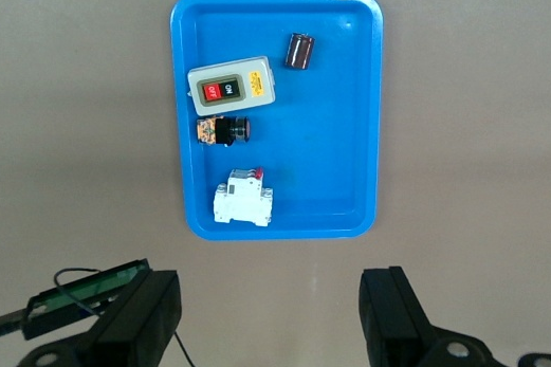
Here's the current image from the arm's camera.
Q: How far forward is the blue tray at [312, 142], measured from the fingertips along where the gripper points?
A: Approx. 41.4 cm.
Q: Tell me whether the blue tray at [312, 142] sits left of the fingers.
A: no
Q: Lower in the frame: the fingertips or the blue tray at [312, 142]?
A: The fingertips.
